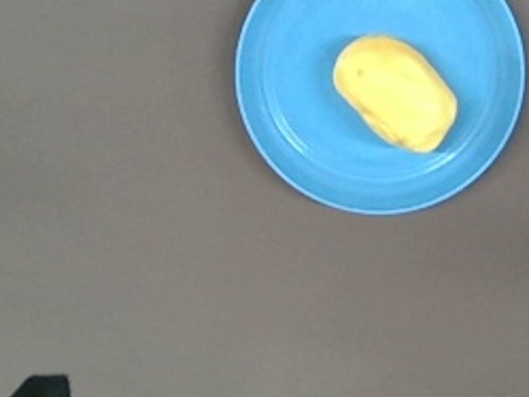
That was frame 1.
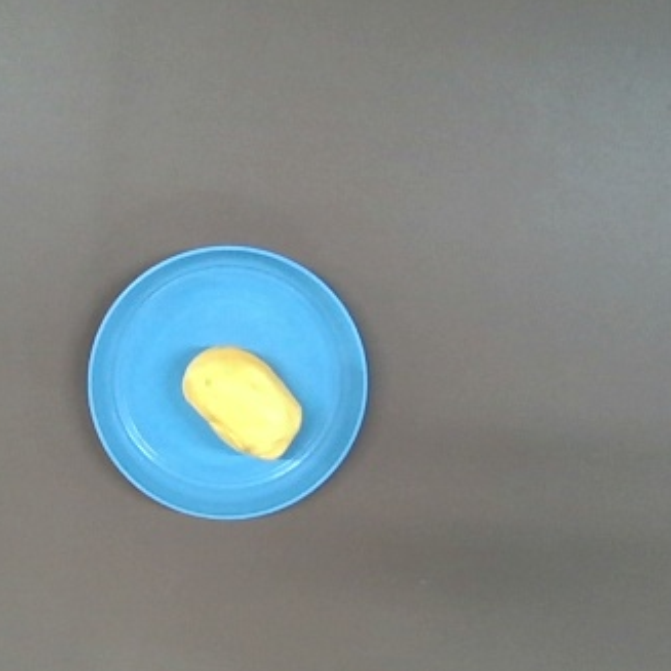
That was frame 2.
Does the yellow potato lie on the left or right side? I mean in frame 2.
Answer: Left.
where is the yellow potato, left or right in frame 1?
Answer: Right.
